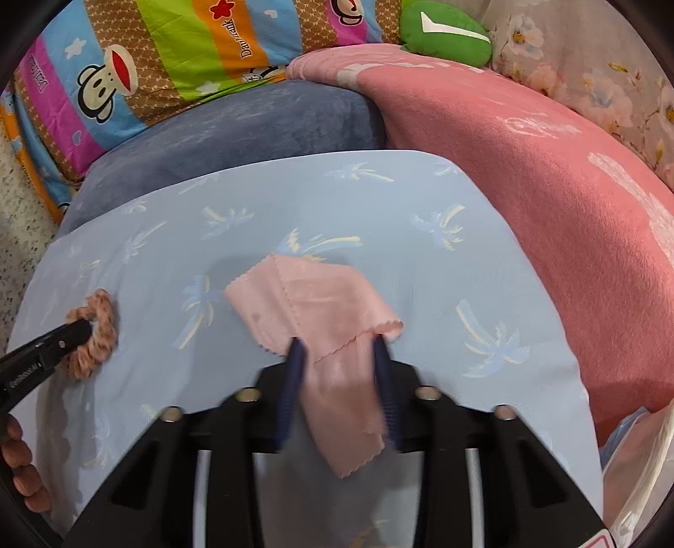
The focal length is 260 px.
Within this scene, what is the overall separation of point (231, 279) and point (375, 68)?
0.51 meters

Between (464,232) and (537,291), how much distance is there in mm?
67

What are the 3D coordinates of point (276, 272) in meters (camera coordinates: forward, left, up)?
(0.143, 0.034, 0.006)

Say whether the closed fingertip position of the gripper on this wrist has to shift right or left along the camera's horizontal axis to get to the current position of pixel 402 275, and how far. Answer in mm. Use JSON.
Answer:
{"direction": "right", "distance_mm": 36}

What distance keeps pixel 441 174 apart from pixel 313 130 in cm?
30.8

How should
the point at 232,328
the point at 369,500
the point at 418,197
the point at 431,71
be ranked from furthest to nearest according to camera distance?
the point at 431,71 > the point at 418,197 > the point at 232,328 > the point at 369,500

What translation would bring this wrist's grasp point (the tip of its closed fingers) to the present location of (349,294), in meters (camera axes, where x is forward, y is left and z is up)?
(0.003, -0.004, 0.031)

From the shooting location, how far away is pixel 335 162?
0.23 meters

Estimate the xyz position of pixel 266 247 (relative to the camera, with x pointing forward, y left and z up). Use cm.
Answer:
(16.7, 4.8, 2.4)

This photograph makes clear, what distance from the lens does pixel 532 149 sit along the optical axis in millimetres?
194

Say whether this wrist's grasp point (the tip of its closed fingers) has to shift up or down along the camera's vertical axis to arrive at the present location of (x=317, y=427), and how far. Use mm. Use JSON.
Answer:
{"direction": "down", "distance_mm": 26}

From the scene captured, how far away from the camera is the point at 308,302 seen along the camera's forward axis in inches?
5.29

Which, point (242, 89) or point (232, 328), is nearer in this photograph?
point (232, 328)

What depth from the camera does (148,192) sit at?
0.32m

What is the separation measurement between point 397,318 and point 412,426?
6.5 centimetres

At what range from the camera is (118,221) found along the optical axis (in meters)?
0.21

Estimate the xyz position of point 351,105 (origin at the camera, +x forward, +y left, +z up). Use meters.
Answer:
(0.424, -0.025, 0.348)

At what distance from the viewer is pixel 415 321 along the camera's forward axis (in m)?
0.13

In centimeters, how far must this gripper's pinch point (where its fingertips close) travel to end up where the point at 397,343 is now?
2.9

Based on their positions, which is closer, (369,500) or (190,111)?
(369,500)

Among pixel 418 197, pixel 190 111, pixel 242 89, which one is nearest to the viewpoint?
pixel 418 197

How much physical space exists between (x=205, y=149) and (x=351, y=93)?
1.013ft

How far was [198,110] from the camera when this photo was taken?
1.669 feet

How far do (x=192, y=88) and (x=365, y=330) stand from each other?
2.585 feet

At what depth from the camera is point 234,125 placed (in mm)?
380

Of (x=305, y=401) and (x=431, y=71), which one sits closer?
(x=305, y=401)

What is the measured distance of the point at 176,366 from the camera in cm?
12.0
